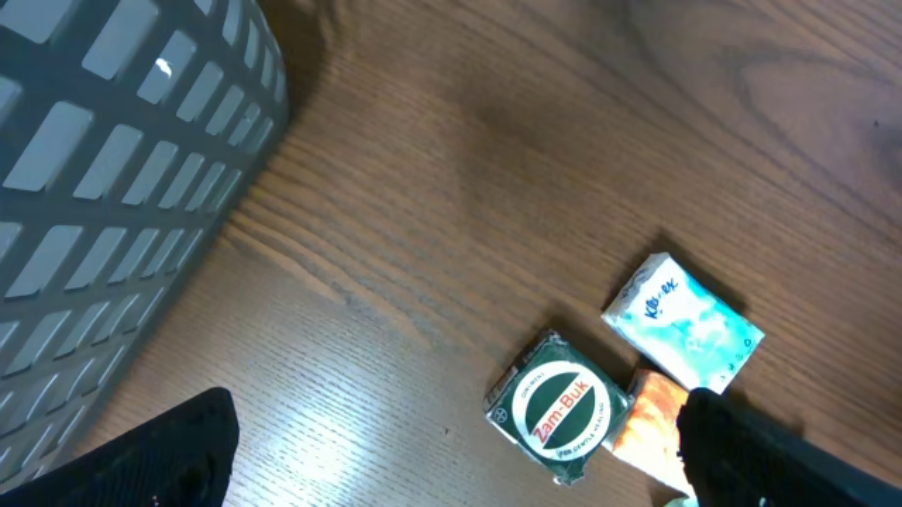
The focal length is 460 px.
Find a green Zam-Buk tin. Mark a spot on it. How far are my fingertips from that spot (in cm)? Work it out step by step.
Where the fingertips would meet: pixel (449, 416), depth: about 9.5 cm
Green Zam-Buk tin: pixel (555, 406), depth: about 26.0 cm
Ahead = object depth - fingertip depth = 26.0 - 9.5 = 16.5 cm
Right of the fingertips: about 5.9 cm
Down from the fingertips: about 5.3 cm
Straight-line distance = sqrt(ahead^2 + right^2 + down^2) = sqrt(16.5^2 + 5.9^2 + 5.3^2) = 18.3 cm
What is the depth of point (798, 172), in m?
0.293
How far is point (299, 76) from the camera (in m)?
0.288
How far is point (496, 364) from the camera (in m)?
0.286
